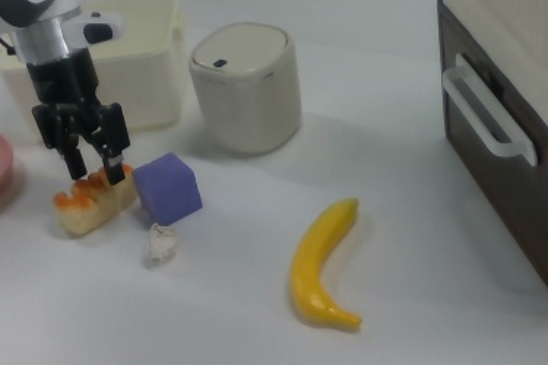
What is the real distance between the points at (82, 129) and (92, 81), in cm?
6.0
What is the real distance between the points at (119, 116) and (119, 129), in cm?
1.6
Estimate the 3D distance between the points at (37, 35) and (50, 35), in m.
0.01
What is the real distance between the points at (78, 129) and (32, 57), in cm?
10.6
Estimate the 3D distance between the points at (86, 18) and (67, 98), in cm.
9.9
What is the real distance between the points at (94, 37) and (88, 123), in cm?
10.9
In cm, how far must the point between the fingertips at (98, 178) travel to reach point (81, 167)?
3.7
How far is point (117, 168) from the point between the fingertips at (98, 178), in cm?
5.2
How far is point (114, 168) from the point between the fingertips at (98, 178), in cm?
5.3
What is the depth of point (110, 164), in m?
1.09
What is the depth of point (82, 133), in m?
1.08
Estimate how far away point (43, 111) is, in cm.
112.9
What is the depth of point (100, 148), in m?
1.08
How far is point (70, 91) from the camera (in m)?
1.05
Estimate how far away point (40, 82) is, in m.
1.05
